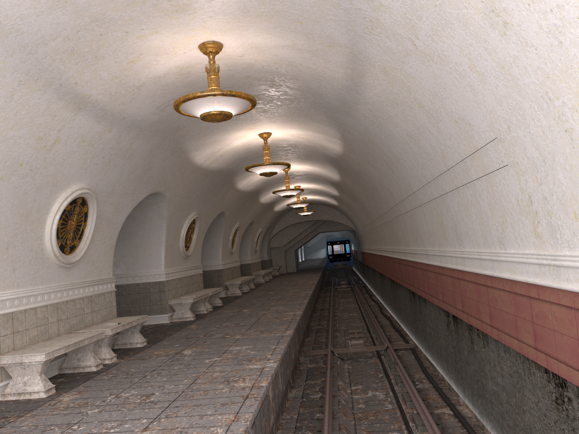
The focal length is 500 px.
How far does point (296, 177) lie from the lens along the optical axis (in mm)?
18004

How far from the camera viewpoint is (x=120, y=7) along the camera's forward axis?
4.92m

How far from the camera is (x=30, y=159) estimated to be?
6007mm

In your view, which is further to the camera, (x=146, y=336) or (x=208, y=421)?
(x=146, y=336)

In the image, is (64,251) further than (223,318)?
No

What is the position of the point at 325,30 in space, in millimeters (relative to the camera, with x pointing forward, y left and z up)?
(5240, -375, 1953)

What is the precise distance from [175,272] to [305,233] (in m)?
19.6

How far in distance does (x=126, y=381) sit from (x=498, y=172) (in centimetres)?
486

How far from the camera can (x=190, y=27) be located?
5635 millimetres

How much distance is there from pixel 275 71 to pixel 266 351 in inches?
157

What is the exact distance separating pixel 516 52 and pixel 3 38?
167 inches

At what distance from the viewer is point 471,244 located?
582cm

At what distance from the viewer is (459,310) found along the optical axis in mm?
6745

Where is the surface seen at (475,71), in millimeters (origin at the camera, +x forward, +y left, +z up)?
(3802, -1412, 1104)

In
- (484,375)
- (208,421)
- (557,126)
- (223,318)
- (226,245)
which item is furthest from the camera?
(226,245)

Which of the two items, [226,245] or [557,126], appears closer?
[557,126]

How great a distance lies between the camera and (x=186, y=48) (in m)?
6.13

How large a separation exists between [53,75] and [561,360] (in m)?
5.47

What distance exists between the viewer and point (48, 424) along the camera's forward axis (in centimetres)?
469

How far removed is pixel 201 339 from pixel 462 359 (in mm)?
4314

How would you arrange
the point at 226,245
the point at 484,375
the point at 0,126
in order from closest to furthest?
the point at 0,126, the point at 484,375, the point at 226,245

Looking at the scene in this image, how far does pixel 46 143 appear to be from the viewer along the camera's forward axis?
6.12 meters

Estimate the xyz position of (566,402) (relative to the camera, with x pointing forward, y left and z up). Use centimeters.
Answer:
(394, -218, -146)
